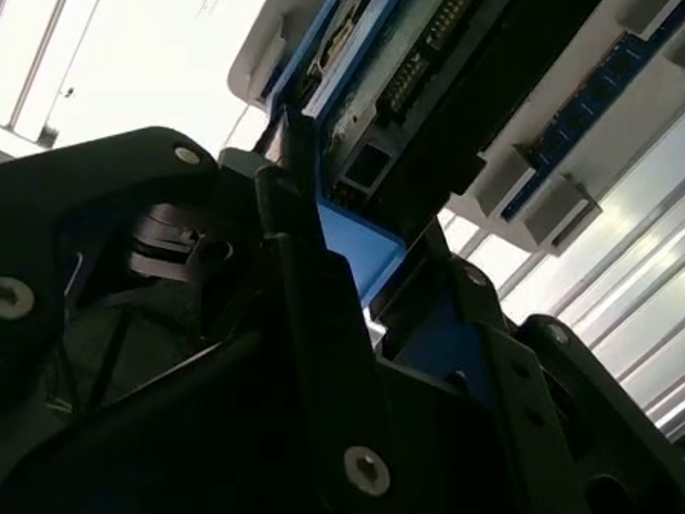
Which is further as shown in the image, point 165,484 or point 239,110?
point 239,110

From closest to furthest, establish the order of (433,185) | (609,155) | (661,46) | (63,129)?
(433,185)
(661,46)
(63,129)
(609,155)

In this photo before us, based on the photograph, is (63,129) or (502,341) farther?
(63,129)

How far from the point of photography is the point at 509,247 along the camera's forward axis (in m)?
0.370

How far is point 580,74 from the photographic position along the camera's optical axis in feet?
0.986

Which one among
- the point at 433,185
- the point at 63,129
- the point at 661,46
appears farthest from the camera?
the point at 63,129

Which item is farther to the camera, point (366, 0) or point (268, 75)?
point (268, 75)

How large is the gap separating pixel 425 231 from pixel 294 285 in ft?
0.200

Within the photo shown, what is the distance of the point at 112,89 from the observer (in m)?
0.299

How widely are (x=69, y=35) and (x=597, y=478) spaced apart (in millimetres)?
289

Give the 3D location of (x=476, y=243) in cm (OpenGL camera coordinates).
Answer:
(7.9, 0.8, -36.7)

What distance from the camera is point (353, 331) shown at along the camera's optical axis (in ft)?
0.285

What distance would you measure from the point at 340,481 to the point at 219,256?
2.23 inches

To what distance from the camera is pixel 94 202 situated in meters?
0.088

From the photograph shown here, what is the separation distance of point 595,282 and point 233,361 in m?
0.351

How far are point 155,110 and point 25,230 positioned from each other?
248 mm

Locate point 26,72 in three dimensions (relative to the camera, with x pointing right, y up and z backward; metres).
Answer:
(-0.160, 0.093, -0.291)

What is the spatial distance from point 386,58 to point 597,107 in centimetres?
19.3

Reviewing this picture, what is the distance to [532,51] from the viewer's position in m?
0.116

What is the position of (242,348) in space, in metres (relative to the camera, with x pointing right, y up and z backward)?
(-0.014, -0.013, -0.086)

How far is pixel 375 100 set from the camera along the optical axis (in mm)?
130

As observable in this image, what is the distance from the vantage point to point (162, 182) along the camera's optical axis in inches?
3.93

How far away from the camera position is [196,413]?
0.240 feet
